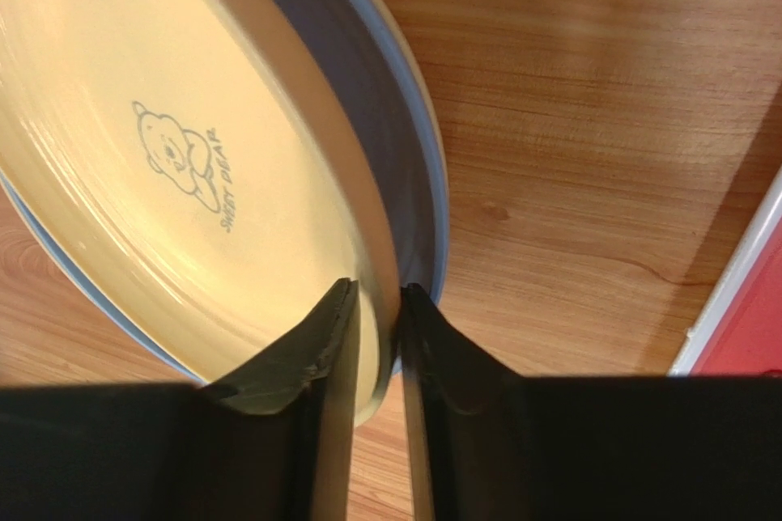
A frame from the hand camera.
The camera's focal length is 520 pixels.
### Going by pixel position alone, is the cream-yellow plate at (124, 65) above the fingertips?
Yes.

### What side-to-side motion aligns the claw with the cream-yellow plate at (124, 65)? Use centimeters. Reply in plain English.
The lateral move that lines the hand up with the cream-yellow plate at (124, 65) is 8.0 centimeters to the left.

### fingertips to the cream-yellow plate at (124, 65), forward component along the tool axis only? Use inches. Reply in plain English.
Only counting the approach direction, the cream-yellow plate at (124, 65) is forward of the fingertip plane by 2.4 inches.

